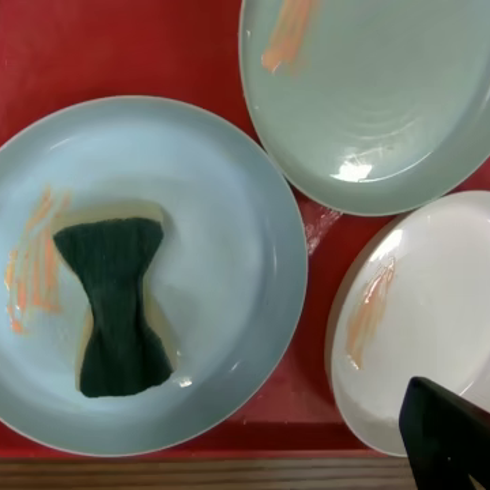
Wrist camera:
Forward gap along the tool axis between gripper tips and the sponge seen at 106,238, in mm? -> The sponge seen at 106,238 is 113 mm ahead.
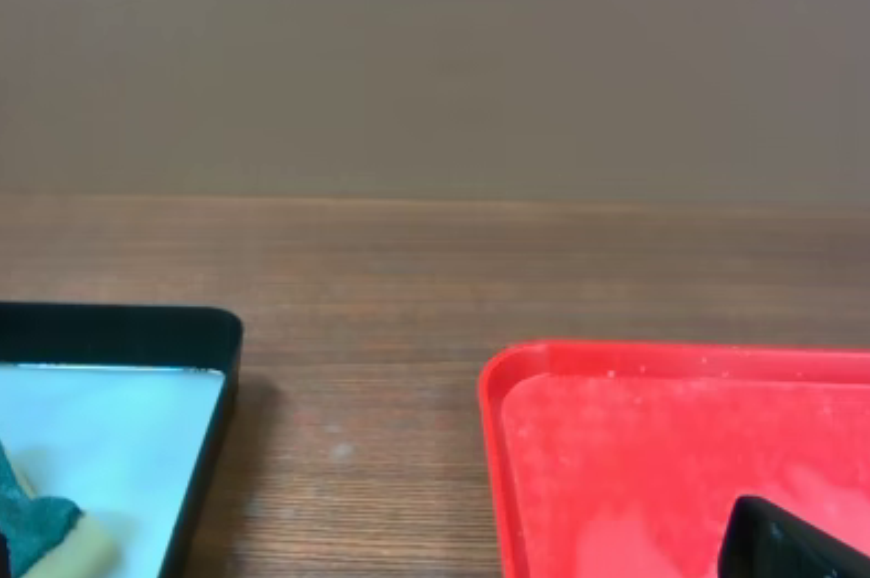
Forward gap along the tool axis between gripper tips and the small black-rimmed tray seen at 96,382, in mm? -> The small black-rimmed tray seen at 96,382 is 256 mm ahead.
